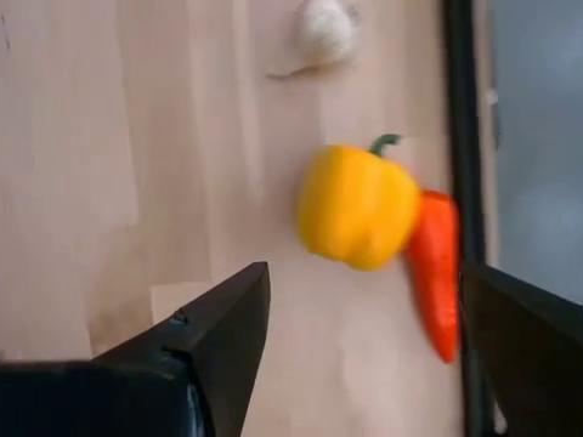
Query: Suppose a tracker confused the two and placed the garlic at the red pepper at <435, 255>'s location. In the image, is its error toward the left or right?
Result: right
Query: Would a person facing the camera need to reach to their right to get the red pepper at <435, 255>?
Result: no
Query: If this photo were rotated 180 degrees, which would then sit nearer the bottom edge, the garlic or the red pepper at <435, 255>?
Result: the garlic
